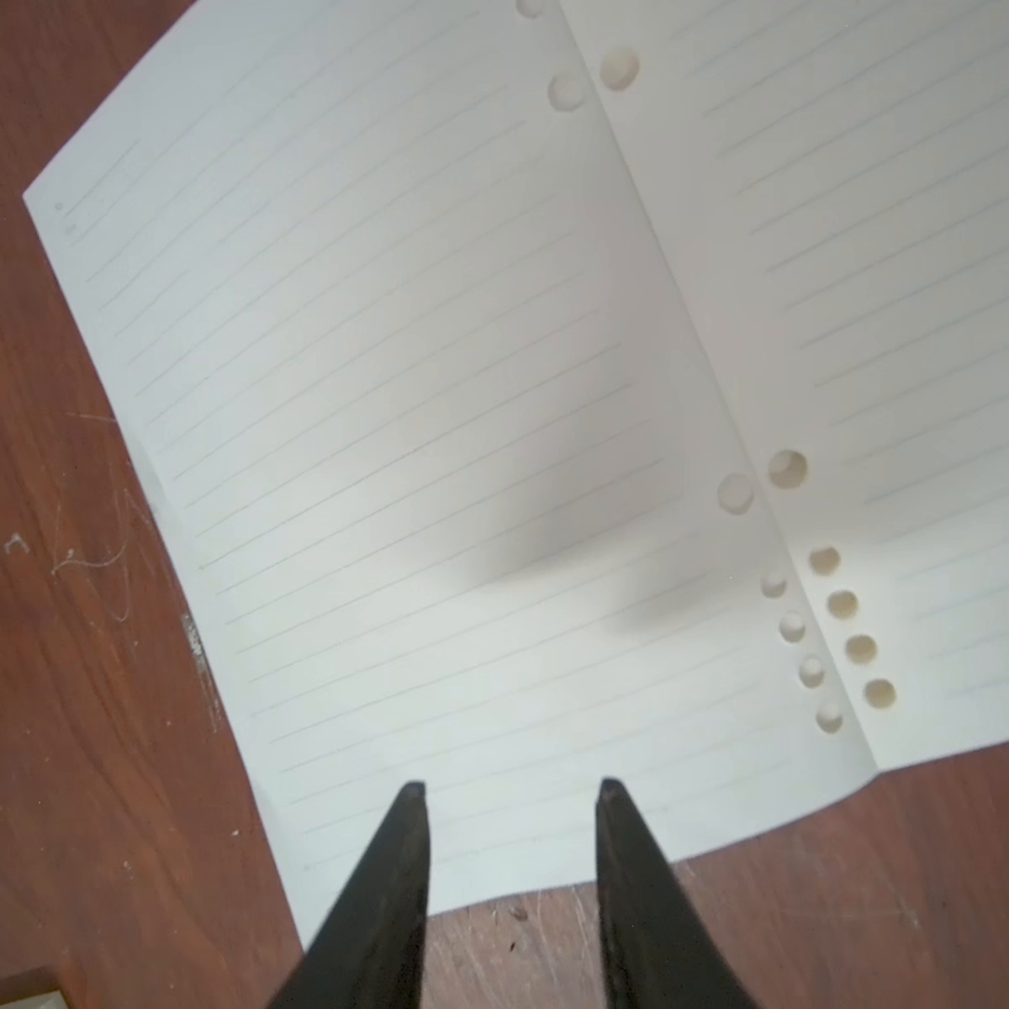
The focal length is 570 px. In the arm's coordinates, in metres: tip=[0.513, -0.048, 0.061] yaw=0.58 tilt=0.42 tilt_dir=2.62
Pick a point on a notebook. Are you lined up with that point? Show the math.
Notebook: at (732, 387)
Where the gripper would land: (565, 699)
Error right in the picture ≈ 0.036 m
Error up in the picture ≈ 0.071 m
Picture right, in the arm's axes = (cos(yaw), sin(yaw)) = (cos(0.58), sin(0.58)) = (0.836, 0.548)
Picture up, in the arm's axes = (-sin(yaw), cos(yaw)) = (-0.548, 0.836)
Move = error right × picture right + error up × picture up = 0.036 × (0.836, 0.548) + 0.071 × (-0.548, 0.836) = (-0.009, 0.079) m
Goal = tip + move = (0.513, -0.048) + (-0.009, 0.079) = (0.504, 0.031) m
Distance to move = √((-0.009)² + 0.079²) = 0.080 m
Lined up (within 0.02 m)? 0.080 ≥ 0.02, so no
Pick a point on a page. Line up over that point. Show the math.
Page: at (351, 246)
Where the gripper would land: (565, 699)
Error right in the picture ≈ -0.054 m
Error up in the picture ≈ 0.104 m
Picture right, in the arm's axes = (cos(yaw), sin(yaw)) = (cos(0.58), sin(0.58)) = (0.836, 0.548)
Picture up, in the arm's axes = (-sin(yaw), cos(yaw)) = (-0.548, 0.836)
Move = error right × picture right + error up × picture up = -0.054 × (0.836, 0.548) + 0.104 × (-0.548, 0.836) = (-0.102, 0.057) m
Goal = tip + move = (0.513, -0.048) + (-0.102, 0.057) = (0.411, 0.009) m
Distance to move = √((-0.102)² + 0.057²) = 0.117 m
Lined up already (within 0.02 m)? 0.117 ≥ 0.02, so no
